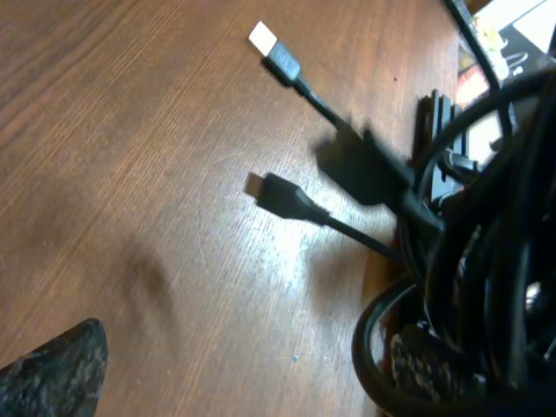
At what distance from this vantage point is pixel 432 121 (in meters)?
0.453

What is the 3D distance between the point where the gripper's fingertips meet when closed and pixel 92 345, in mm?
38

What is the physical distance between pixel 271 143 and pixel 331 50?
0.566ft

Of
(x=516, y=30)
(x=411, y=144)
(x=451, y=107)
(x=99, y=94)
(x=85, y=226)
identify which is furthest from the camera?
(x=516, y=30)

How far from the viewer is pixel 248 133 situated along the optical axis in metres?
0.327

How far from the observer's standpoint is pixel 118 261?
0.235 metres

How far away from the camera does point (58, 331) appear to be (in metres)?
0.204

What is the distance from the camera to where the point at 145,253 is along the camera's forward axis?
24.5 cm

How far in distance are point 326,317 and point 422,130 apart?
28.1cm

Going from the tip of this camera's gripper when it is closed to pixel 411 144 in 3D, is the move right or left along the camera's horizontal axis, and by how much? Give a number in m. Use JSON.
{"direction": "right", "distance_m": 0.160}

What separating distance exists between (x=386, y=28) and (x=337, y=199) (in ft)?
1.004

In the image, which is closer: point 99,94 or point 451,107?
point 99,94

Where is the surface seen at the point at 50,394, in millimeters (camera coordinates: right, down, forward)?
(-41, 34, 66)

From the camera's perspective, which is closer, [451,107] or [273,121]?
[273,121]

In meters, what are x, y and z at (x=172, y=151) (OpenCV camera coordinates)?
(-0.081, -0.044, 0.284)

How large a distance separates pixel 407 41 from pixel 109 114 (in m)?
0.435

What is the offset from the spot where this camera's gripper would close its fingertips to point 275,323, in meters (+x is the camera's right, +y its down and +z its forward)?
(0.003, 0.049, 0.177)

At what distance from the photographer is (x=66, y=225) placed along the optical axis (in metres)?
0.227

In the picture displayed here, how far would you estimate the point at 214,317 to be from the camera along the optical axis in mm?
252

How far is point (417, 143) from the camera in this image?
0.450 m

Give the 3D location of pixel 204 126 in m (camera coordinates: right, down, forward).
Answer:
(-0.061, -0.067, 0.307)

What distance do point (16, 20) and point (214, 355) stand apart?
0.904 ft

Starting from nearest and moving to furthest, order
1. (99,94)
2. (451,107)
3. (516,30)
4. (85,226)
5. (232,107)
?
(85,226), (99,94), (232,107), (451,107), (516,30)

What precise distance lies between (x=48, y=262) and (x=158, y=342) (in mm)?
81

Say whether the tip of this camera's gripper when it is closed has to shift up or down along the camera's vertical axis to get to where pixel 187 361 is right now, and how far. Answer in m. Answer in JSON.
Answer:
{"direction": "down", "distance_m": 0.062}

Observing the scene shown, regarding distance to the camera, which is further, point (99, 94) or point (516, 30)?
point (516, 30)

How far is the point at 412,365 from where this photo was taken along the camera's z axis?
0.293 feet
